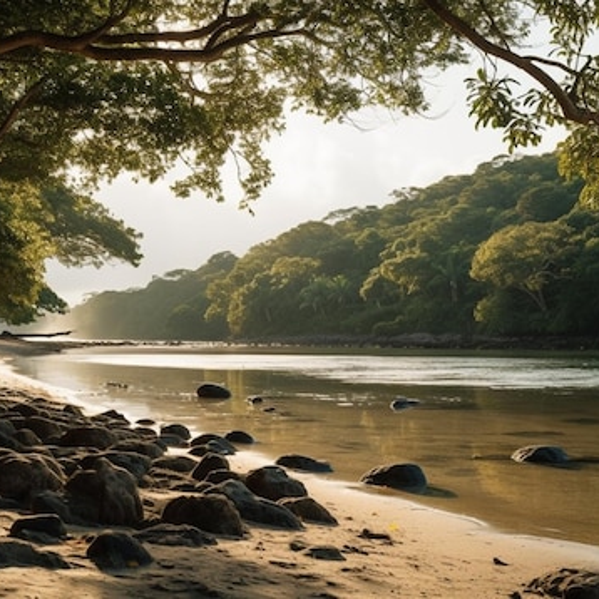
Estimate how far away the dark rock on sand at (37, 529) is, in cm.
461.3
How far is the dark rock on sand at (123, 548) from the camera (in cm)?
418.8
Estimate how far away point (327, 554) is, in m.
4.94
